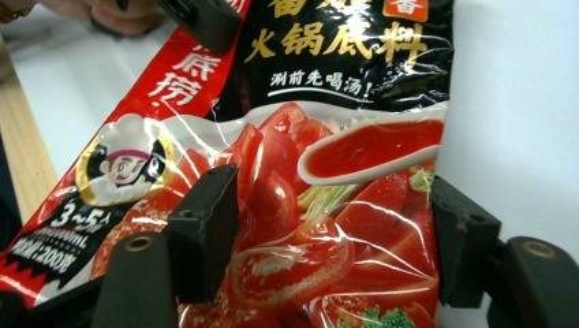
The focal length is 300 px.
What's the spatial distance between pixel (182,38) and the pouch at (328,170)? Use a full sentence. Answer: Measured point to point, pixel (182,38) and the pouch at (328,170) are 10.8 centimeters apart.
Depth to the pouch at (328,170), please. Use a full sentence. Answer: Measured from the camera, the pouch at (328,170) is 8.7 centimeters away.
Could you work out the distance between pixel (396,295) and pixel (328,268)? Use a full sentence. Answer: Going straight from pixel (396,295) to pixel (328,268) covers 1.6 centimeters.
